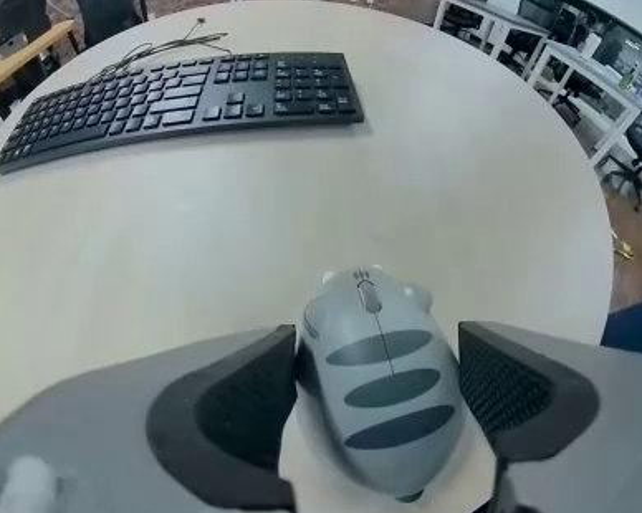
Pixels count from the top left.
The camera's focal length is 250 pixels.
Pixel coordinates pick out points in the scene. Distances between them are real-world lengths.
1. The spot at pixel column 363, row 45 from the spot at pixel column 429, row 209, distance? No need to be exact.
35 cm or so.
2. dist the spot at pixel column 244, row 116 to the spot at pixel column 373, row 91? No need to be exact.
That's roughly 15 cm.
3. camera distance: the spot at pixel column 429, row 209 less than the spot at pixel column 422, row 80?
Yes.
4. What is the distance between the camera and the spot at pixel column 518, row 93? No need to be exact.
Looks like 28 cm.
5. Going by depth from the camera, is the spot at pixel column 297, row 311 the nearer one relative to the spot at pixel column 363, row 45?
Yes.
